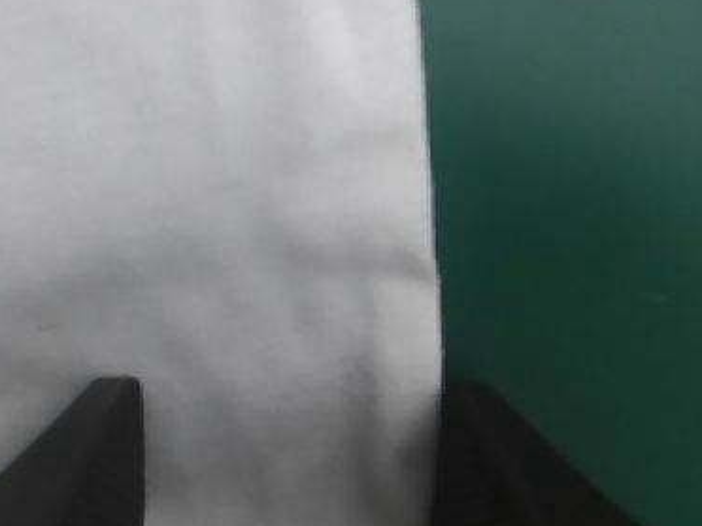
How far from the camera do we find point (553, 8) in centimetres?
10.4

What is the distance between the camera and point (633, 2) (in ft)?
0.34

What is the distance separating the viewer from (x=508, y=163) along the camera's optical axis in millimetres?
113

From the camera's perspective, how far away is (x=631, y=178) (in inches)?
4.51

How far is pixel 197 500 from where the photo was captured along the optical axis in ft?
0.42

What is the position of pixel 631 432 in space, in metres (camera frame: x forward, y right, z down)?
(0.130, 0.037, 0.022)

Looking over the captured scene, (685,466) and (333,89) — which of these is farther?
(685,466)

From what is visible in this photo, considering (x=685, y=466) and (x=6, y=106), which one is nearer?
(x=6, y=106)

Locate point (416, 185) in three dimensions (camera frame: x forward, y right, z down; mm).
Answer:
(111, 8, -9)

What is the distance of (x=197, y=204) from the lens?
0.11 meters

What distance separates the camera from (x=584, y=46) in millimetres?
106

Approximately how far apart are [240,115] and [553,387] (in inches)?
2.18

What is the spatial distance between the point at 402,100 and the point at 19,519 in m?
0.06

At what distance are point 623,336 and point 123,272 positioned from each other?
0.06 meters

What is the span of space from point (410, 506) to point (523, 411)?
2.0cm

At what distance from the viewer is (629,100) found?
110 millimetres

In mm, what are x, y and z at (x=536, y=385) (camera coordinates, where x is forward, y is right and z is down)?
(126, 24, 16)

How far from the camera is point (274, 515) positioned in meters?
0.13

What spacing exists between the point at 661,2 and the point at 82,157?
0.07 metres
